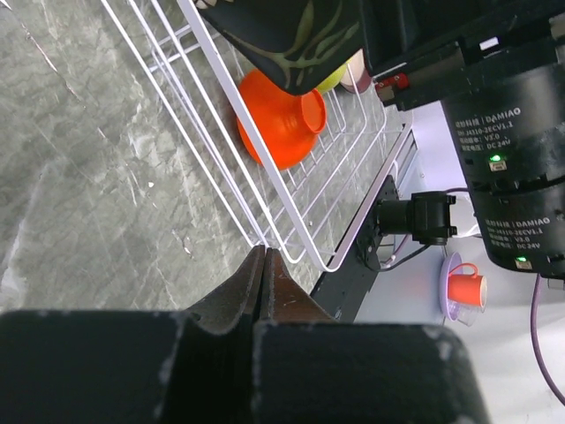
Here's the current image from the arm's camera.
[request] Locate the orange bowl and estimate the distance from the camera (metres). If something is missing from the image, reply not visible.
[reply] (x=278, y=119), 0.336 meters
